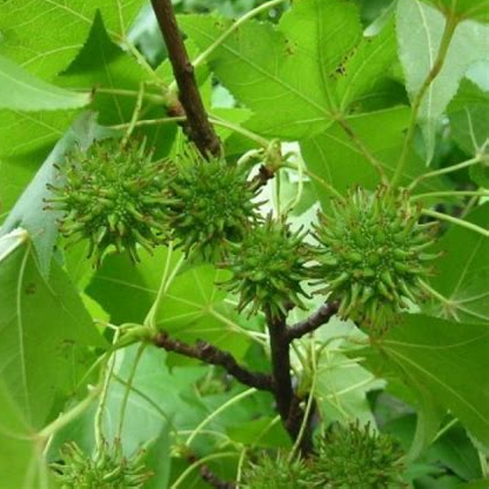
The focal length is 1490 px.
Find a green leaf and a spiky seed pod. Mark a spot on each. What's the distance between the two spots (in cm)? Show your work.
Green leaf: pixel (299, 59), depth ≈ 41.5 cm
Spiky seed pod: pixel (372, 255), depth ≈ 36.1 cm
Offset across the image ≈ 5.5 cm
Depth offset = 41.5 - 36.1 = 5.4 cm
Total distance = √(offset across the image² + depth offset²) = √(5.5² + 5.4²) = 7.7 cm
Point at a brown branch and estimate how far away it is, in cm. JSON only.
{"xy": [281, 369], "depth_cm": 41.2}
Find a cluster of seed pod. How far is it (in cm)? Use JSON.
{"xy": [241, 238], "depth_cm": 37.9}
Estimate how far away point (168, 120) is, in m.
0.39
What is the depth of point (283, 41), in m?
0.41
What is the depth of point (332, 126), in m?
0.42
